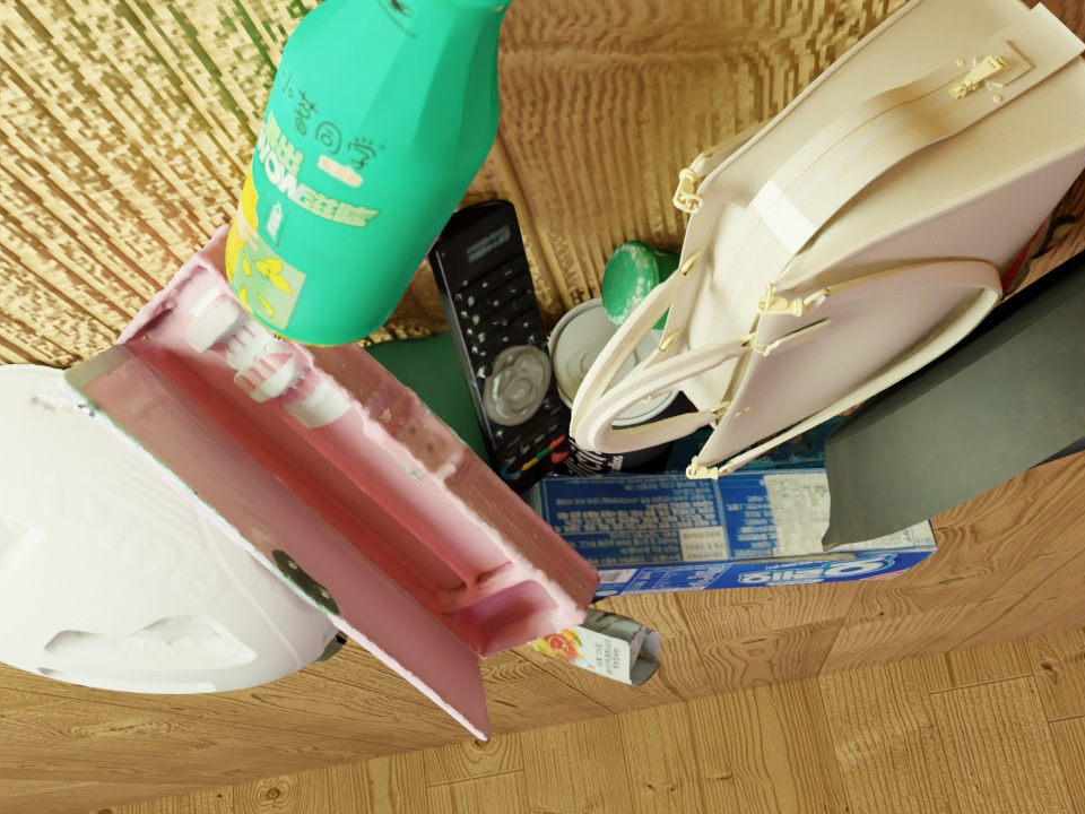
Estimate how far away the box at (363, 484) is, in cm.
45.0
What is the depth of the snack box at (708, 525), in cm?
57.1
